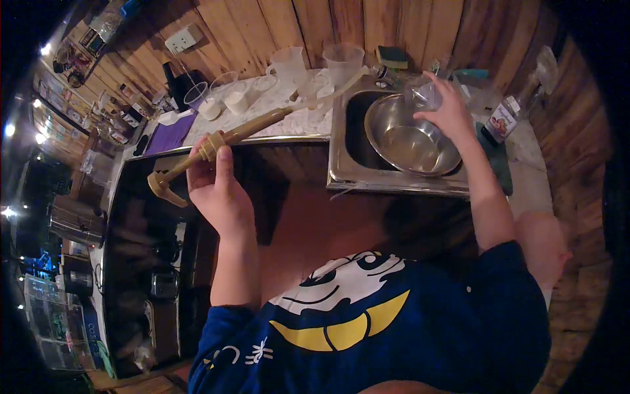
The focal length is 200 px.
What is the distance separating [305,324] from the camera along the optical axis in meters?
0.218

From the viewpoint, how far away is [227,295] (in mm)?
293

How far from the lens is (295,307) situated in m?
0.245

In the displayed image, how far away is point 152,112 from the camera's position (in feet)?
2.280

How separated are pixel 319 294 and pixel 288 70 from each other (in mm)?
637

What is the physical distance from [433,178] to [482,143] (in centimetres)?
21.7

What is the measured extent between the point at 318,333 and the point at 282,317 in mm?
54

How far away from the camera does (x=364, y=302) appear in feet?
0.762

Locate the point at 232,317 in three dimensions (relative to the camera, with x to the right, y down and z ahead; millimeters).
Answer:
(-128, 175, 267)

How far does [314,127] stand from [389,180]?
0.237 m

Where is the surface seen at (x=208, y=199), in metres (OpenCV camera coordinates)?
(-0.124, -0.009, 0.216)

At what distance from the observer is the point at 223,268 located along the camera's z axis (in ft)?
0.892

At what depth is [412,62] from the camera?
454 mm

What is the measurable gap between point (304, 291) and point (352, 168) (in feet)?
0.940

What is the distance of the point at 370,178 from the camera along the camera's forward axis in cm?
43.0

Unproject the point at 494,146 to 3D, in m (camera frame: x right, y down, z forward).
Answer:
(0.509, -0.168, 0.373)

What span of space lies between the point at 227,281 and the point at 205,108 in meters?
0.567

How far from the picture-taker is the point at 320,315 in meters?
0.231
